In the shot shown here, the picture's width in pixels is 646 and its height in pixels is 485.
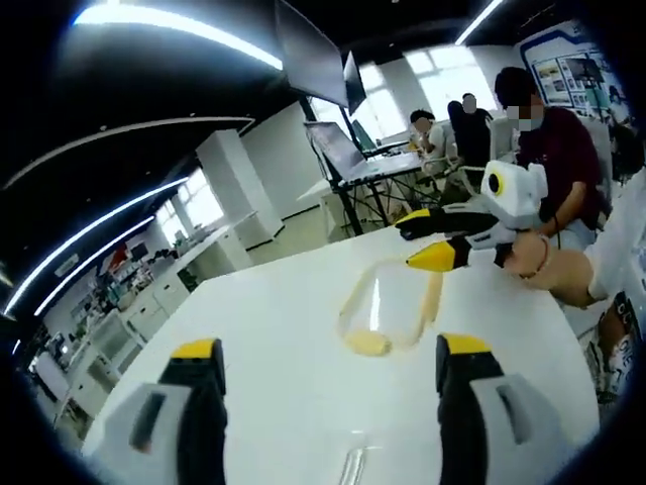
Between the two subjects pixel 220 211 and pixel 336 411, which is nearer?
pixel 336 411

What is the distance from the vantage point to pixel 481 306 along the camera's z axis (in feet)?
0.752

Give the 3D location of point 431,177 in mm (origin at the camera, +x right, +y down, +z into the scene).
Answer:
(1139, -699, 2067)

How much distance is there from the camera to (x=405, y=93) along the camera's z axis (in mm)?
3673

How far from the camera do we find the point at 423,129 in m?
1.948

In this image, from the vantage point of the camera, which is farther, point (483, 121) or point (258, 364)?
point (483, 121)

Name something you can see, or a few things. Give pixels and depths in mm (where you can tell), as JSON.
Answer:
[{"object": "white table", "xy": [273, 345], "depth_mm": 357}, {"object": "clear storage box", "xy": [388, 310]}]

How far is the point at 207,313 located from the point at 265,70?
11.318 feet

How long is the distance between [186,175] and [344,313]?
6.096 m

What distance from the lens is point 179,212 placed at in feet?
16.335

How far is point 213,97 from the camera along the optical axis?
2336 mm

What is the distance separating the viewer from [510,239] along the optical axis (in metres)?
0.165

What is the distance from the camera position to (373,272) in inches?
17.10

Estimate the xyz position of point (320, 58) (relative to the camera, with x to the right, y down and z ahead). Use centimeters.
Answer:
(-2.8, -69.4, 58.5)

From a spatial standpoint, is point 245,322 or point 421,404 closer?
point 421,404

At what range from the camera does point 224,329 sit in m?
0.472

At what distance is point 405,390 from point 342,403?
0.078 m

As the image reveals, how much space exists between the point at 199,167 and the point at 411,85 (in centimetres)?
551.4
